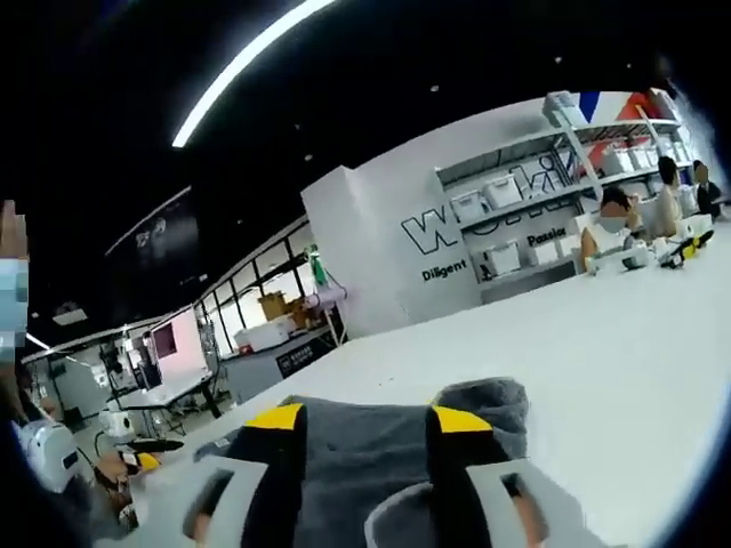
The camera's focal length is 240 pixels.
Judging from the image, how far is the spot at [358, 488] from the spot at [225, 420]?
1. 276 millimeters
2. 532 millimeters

2

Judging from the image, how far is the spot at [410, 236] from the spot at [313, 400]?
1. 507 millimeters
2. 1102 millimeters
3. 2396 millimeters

3

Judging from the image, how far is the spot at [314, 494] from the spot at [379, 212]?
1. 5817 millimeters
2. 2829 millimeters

2

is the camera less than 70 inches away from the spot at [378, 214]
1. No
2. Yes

1

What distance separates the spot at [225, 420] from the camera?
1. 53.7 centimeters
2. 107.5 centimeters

1

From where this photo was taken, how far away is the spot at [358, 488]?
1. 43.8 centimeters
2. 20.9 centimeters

2

